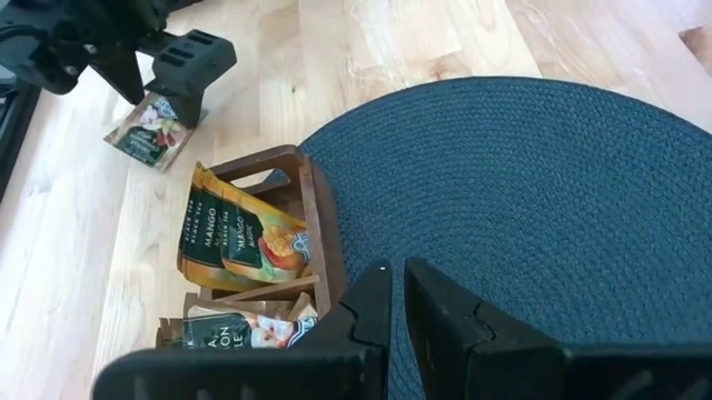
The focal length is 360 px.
- Depth estimate for point 201,337, please.
- ~165 mm
- Determine the distance from point 340,96 to point 544,222.
- ~190 mm
- Find the distance between point 338,288 and point 526,143.
- ~158 mm
- Order point 544,222 and point 340,96 by distance to the camera: which is closest?
- point 544,222
- Which is at less depth: point 338,288 or point 174,155?
- point 338,288
- Report the depth value at point 186,112.
- ~326 mm
